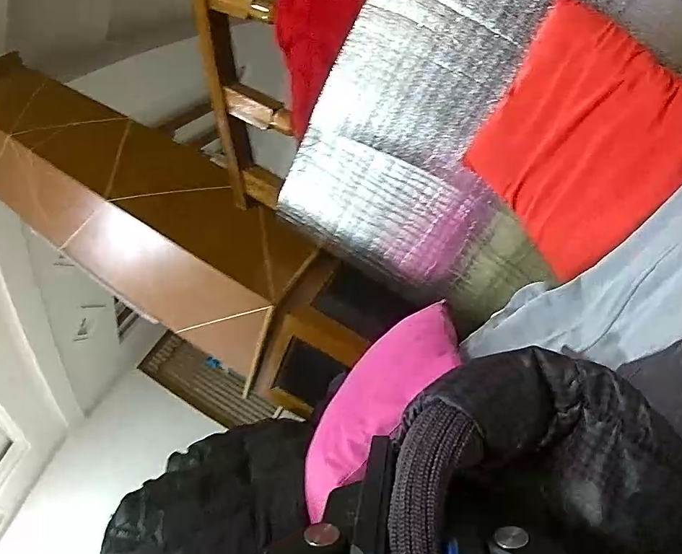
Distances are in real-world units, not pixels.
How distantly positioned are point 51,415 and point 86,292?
3.884ft

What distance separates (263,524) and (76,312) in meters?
3.07

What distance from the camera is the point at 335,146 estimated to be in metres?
0.92

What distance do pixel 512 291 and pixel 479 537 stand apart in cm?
95.8

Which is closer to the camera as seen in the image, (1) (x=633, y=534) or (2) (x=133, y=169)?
(1) (x=633, y=534)

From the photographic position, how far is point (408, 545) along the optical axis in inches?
3.05

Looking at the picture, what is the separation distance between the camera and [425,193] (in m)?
0.91

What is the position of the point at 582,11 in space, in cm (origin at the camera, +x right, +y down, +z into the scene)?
(34.9, -43.2, 52.8)

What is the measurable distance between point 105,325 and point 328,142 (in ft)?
11.17

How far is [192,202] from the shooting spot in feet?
3.76

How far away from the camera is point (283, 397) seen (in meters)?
1.23

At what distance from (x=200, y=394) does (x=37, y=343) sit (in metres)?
1.83

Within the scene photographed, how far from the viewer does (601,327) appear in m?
0.45

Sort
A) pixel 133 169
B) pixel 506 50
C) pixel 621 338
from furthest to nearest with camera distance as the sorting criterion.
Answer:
pixel 133 169, pixel 506 50, pixel 621 338

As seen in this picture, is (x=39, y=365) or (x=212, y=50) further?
(x=39, y=365)

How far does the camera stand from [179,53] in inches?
94.24

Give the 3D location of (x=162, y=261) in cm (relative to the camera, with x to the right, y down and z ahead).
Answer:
(-47.4, -4.9, 110.7)

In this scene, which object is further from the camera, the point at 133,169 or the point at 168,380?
the point at 168,380

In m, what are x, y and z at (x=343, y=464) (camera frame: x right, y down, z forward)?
(-0.002, 0.284, 0.635)

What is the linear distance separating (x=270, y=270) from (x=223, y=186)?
31.7cm

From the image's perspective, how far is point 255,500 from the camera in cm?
78.6

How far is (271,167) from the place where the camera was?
1195 millimetres

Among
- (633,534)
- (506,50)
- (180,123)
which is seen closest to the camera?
(633,534)
